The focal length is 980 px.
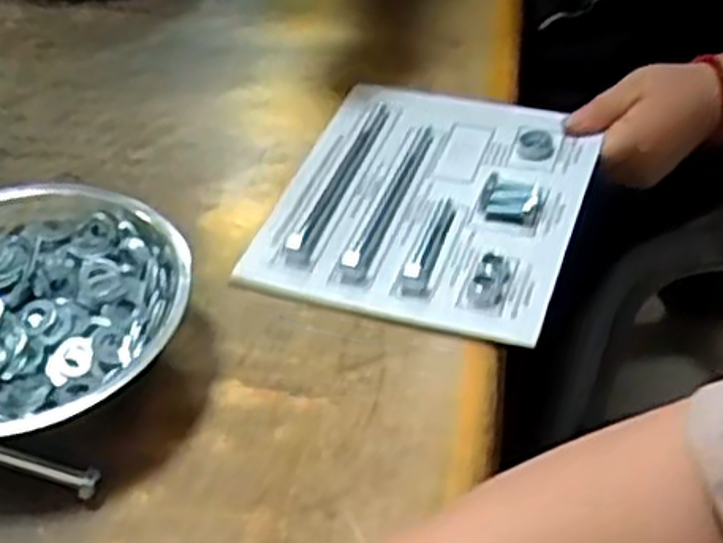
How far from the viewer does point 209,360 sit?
56.3 cm

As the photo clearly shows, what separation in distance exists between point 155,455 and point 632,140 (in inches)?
15.26

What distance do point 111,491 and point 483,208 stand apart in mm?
294

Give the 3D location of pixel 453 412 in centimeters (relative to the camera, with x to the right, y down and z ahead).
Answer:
(4.9, 7.6, 52.5)

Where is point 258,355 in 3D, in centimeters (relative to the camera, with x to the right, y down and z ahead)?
(-5.9, 4.8, 56.3)

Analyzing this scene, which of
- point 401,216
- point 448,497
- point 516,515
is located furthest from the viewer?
point 401,216

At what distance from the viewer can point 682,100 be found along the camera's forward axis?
69.6 centimetres

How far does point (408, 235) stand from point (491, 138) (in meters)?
0.12

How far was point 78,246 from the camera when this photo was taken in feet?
1.90

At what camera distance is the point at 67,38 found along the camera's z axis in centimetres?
82.2

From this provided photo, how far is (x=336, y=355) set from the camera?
562 mm

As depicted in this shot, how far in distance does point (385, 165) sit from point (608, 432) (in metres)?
0.35

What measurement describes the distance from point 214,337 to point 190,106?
24.7 cm

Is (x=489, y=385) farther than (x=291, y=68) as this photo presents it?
No

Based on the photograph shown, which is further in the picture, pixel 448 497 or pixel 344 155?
pixel 344 155

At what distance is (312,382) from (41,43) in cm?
43.6

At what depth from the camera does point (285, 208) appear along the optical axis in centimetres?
65.2

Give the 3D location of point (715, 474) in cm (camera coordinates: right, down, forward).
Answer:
(11.5, 6.6, 31.9)

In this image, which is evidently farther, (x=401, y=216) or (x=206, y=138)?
(x=206, y=138)

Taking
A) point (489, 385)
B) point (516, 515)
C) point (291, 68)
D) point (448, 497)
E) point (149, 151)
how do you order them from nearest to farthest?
point (516, 515) < point (448, 497) < point (489, 385) < point (149, 151) < point (291, 68)

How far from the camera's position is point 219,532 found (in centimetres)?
47.7

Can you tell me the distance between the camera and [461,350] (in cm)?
55.5

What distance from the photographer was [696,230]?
102.5 centimetres
